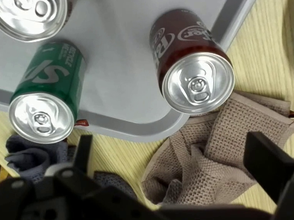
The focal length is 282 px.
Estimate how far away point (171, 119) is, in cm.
35.1
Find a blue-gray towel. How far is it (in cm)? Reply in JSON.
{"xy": [32, 156], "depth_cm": 36.4}
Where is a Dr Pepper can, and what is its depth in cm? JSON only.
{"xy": [195, 62], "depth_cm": 20.3}
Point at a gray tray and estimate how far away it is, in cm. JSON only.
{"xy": [117, 81], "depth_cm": 32.9}
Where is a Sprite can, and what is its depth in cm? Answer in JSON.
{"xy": [48, 89], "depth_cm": 22.1}
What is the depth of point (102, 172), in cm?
42.1
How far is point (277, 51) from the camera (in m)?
0.309
